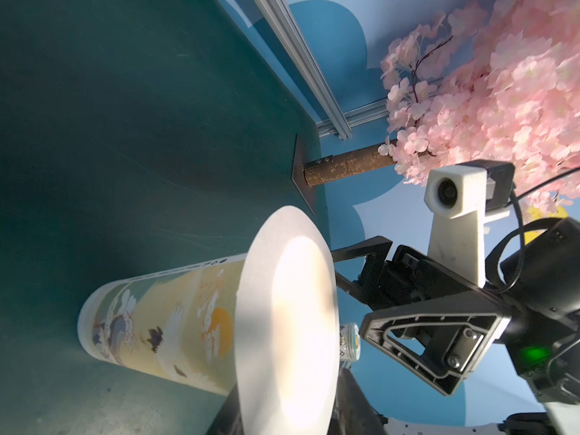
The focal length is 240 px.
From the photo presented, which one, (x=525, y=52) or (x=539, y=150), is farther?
(x=539, y=150)

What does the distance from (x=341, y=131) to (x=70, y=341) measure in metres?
0.703

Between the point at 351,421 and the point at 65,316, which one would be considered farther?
the point at 65,316

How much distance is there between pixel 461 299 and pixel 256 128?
37.5 cm

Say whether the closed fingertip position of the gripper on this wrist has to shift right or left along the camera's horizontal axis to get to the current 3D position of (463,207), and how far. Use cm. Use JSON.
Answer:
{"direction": "right", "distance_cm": 11.4}

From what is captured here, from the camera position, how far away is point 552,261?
0.183 m

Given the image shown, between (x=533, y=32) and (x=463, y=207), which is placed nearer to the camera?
(x=463, y=207)

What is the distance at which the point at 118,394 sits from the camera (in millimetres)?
187

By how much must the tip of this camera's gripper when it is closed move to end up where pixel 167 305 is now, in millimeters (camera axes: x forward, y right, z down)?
(36, -67, -12)

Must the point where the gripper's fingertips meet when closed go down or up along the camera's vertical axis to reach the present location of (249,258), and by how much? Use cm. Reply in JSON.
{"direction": "up", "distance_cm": 4.2}

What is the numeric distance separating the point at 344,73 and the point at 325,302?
0.573 metres

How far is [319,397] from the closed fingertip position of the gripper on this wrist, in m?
0.037

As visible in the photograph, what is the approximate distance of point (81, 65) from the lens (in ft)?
0.665

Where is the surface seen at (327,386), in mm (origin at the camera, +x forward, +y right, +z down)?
(127, 21, 86)

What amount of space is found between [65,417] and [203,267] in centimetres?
14.2

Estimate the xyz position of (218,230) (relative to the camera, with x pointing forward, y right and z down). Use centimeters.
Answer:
(31.2, -9.1, 1.7)

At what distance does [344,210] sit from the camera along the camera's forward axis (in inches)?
29.94

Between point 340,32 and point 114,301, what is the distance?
533 mm

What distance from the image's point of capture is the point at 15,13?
6.83 inches

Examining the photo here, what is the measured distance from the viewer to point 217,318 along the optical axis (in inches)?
4.12

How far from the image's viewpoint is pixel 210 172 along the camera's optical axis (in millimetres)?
314

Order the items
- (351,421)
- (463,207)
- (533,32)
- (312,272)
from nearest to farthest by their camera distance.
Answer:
(351,421) < (312,272) < (463,207) < (533,32)

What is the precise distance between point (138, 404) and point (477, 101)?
21.87 inches

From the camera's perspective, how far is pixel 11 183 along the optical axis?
0.157 metres

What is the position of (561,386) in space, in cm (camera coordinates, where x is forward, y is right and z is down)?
(18.6, 22.5, 13.0)

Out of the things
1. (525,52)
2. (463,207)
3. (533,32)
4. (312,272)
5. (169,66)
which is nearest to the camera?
(312,272)

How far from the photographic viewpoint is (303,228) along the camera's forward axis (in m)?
0.128
